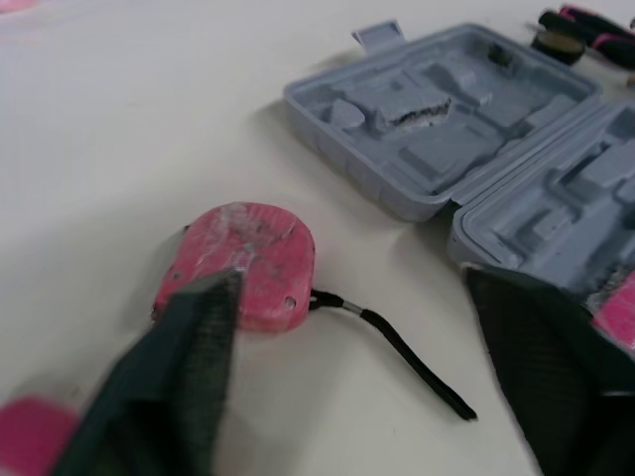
Who's farther from the camera here, pixel (374, 375) or pixel (236, 282)? pixel (374, 375)
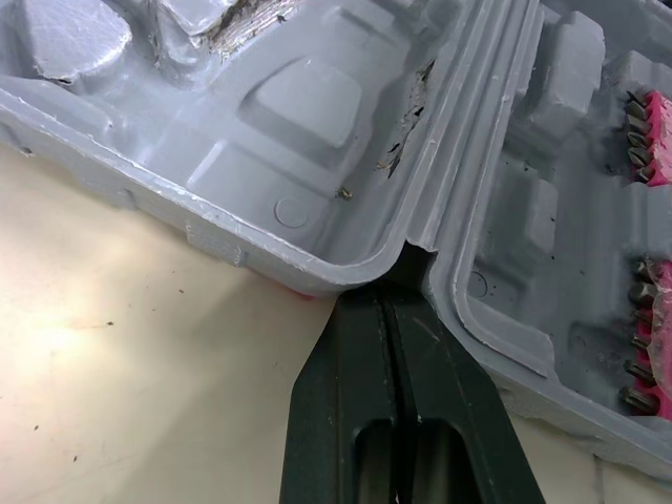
Who's farther from the camera here, pixel (200, 277) or pixel (641, 142)? pixel (641, 142)
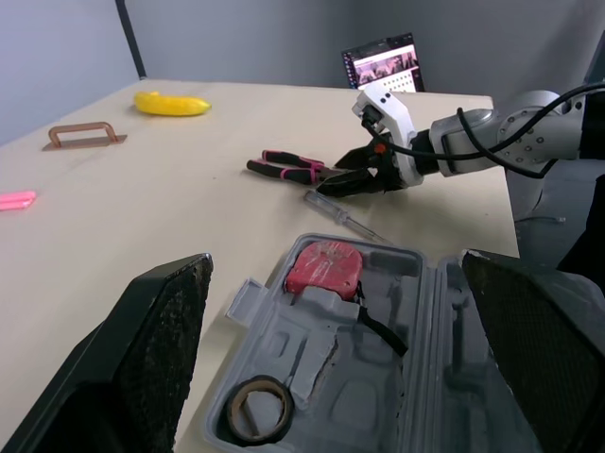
Who's farther from the camera here, pixel (355, 195) or pixel (152, 318)? pixel (355, 195)
